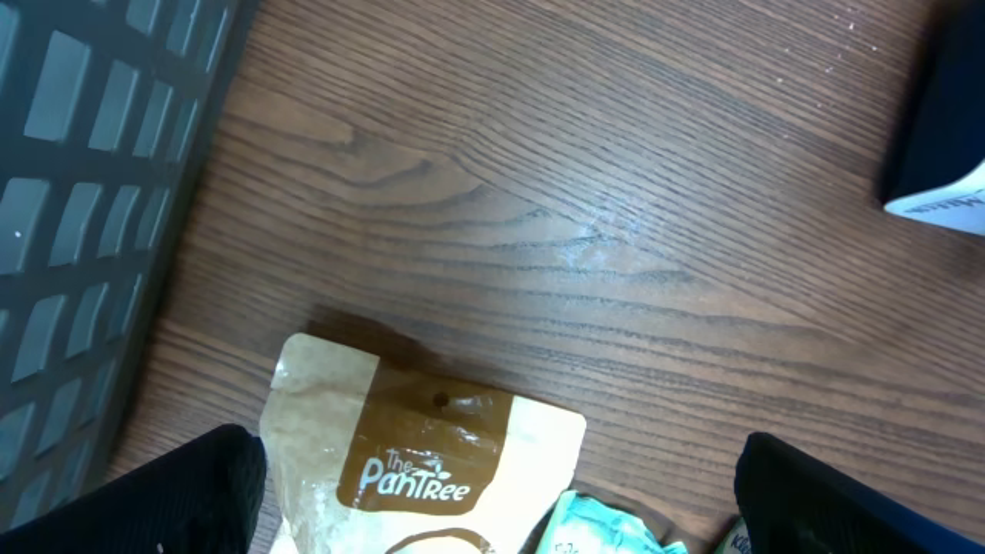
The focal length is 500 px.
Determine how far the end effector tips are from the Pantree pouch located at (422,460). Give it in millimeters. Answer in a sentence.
Measured from the fingertips, the Pantree pouch located at (422,460) is 145 millimeters away.
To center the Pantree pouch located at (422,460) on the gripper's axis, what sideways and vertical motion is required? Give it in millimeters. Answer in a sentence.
To line the gripper up with the Pantree pouch located at (422,460) in its own frame, it should move 32 millimeters left and 103 millimeters down.
